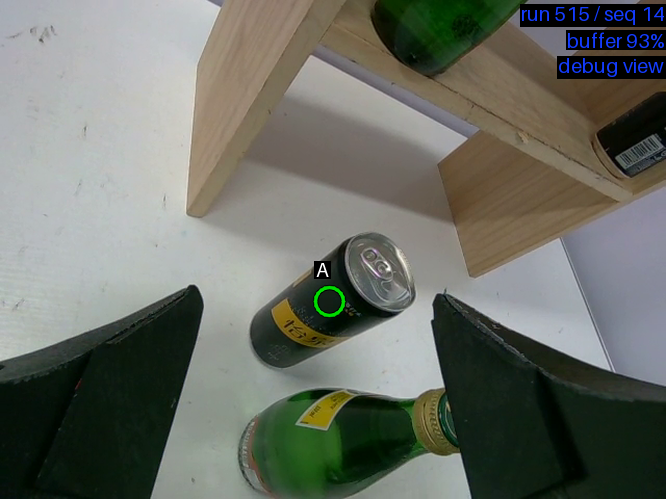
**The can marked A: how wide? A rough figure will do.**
~5 cm

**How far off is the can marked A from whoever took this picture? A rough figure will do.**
~25 cm

